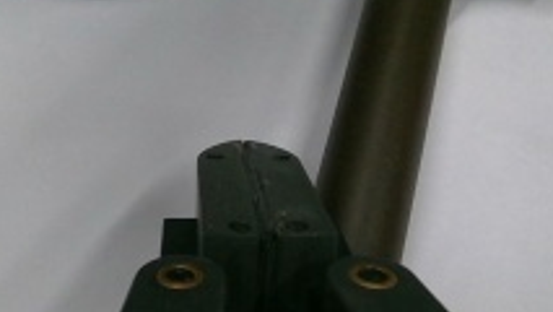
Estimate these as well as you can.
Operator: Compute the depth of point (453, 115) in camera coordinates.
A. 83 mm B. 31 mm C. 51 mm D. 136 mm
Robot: D. 136 mm
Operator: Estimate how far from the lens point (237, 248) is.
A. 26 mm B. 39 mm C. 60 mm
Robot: C. 60 mm
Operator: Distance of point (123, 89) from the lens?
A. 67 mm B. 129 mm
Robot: B. 129 mm
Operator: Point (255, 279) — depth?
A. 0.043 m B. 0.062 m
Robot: B. 0.062 m
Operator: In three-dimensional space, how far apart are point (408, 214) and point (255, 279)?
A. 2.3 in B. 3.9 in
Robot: A. 2.3 in
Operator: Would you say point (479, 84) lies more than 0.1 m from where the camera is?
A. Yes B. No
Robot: A. Yes
